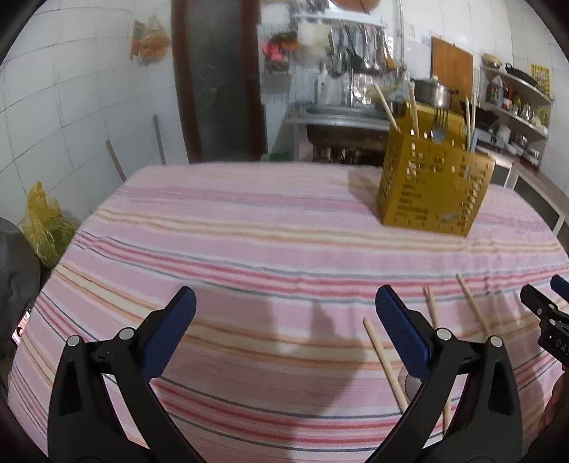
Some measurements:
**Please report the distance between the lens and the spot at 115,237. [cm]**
25.3cm

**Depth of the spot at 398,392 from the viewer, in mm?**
115mm

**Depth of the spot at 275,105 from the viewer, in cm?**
132.0cm

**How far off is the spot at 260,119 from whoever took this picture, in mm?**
1399mm

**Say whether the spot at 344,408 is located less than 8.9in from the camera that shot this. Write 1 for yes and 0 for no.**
1

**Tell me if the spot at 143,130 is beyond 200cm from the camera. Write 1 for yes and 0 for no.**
0

